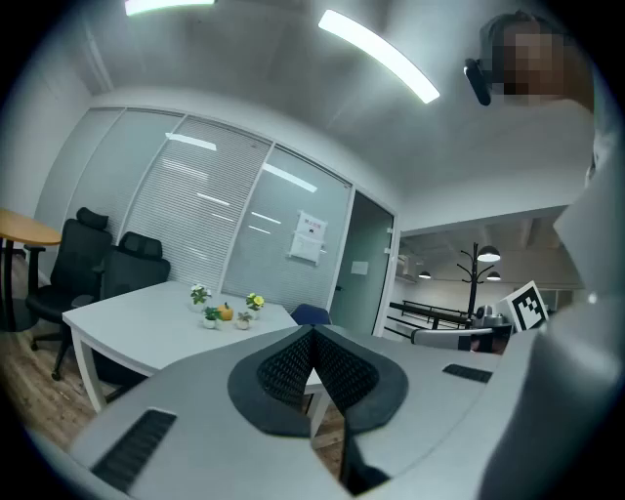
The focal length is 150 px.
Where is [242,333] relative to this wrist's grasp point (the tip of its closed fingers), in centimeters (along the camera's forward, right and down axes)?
(49.6, -32.2, 32.4)

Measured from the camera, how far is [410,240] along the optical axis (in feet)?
8.927

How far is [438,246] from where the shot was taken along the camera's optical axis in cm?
252.5

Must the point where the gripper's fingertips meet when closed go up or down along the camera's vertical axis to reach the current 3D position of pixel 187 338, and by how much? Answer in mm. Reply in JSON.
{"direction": "down", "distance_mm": 257}

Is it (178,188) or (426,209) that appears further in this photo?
(426,209)

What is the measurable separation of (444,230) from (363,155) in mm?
1630

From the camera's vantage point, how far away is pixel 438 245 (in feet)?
8.175

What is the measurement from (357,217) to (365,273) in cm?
97.7

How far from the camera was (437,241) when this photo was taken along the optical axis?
94.88 inches

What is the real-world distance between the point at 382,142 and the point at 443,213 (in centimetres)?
134.5

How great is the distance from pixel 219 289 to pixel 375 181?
2.421 m

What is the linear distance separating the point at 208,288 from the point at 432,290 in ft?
13.732

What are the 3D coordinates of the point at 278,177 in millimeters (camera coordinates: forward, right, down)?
(1427, -325, -791)

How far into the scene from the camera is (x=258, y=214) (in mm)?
1330

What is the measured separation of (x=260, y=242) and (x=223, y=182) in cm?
68.4

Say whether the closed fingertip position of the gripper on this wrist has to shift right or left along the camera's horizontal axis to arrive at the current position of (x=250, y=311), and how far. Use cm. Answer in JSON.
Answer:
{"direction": "left", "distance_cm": 35.8}

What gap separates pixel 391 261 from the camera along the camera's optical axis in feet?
6.630

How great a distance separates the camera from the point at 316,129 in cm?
165.4

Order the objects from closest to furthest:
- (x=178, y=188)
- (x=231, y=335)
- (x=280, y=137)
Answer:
(x=231, y=335), (x=178, y=188), (x=280, y=137)

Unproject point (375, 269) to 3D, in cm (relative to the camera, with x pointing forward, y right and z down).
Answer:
(216.1, 100.9, 25.1)

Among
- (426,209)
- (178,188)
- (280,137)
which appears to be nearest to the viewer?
(178,188)

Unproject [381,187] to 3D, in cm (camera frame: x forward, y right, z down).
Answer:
(204.6, 110.3, -102.1)

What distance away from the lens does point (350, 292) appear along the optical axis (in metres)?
2.363

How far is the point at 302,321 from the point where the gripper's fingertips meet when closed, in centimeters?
124.2

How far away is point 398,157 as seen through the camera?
1.876m

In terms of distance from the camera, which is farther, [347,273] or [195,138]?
[347,273]

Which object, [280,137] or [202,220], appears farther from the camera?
[280,137]
